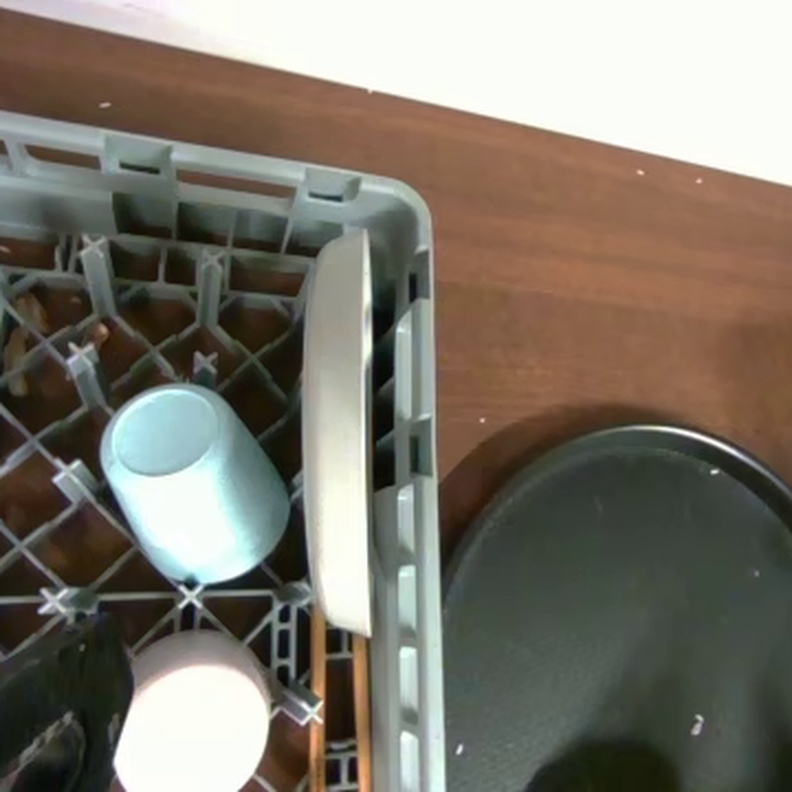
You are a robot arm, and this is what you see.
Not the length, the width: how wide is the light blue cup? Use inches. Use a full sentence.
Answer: In reality, the light blue cup is 2.5 inches wide.
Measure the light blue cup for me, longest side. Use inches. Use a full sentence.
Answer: The real-world length of the light blue cup comes to approximately 3.7 inches.
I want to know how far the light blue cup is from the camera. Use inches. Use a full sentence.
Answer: The light blue cup is at a depth of 11.8 inches.
